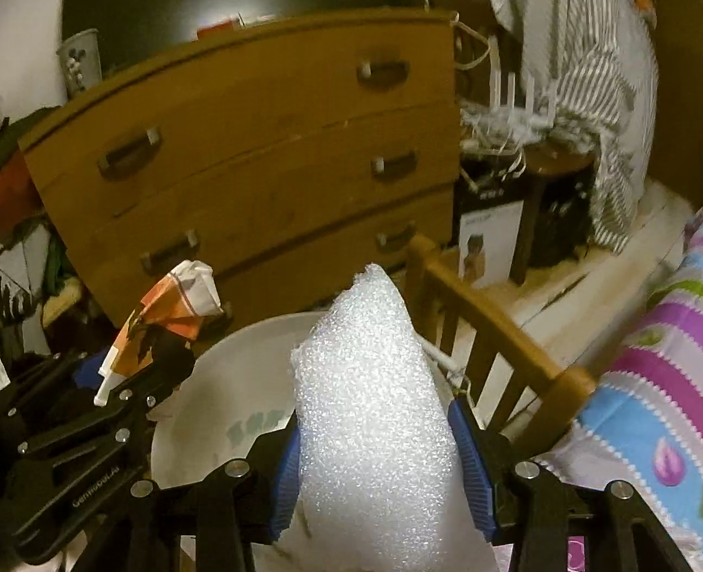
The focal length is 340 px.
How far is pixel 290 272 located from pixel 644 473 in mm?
645

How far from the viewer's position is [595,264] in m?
1.03

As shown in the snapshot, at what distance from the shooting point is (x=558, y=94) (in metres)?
0.82

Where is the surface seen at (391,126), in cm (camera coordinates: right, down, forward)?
(6.8, -30.1, 57.9)

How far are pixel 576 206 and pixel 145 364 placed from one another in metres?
1.14

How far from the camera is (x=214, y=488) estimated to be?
0.06 meters

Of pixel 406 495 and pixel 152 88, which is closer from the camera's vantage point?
pixel 406 495

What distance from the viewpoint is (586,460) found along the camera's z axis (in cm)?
18.8

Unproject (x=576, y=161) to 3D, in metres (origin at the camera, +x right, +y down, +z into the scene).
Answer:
(0.662, -0.399, 0.799)

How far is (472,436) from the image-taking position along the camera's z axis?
0.09 metres

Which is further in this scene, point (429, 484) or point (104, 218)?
point (104, 218)

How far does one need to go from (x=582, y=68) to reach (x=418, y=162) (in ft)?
2.53

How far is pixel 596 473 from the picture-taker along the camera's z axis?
17.5 cm

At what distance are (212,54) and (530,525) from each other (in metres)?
0.56

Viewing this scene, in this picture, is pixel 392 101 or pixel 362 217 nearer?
pixel 392 101

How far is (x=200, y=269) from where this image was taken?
153 mm

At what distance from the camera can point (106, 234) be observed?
1.412ft

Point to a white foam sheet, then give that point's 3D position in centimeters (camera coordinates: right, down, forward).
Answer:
(372, 427), at (0.6, 4.6, 10.2)
